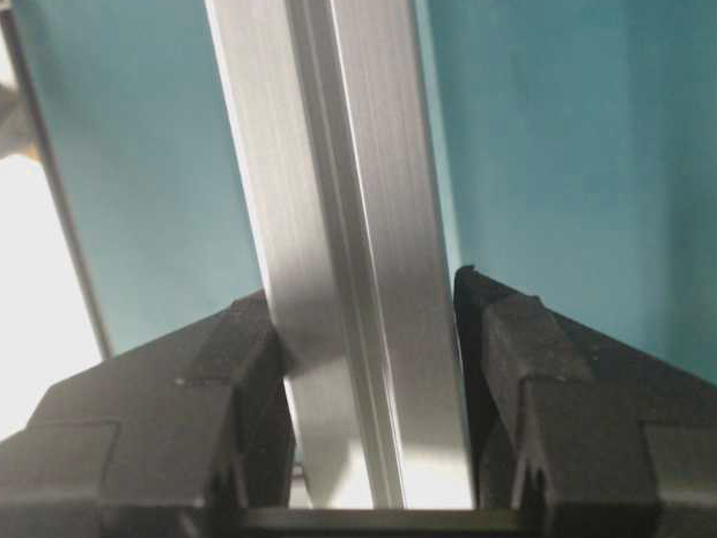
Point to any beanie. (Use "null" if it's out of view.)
null
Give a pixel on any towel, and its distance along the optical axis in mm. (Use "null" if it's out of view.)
null
Distance between the surface at (221, 257) and the surface at (634, 177) please
294 millimeters
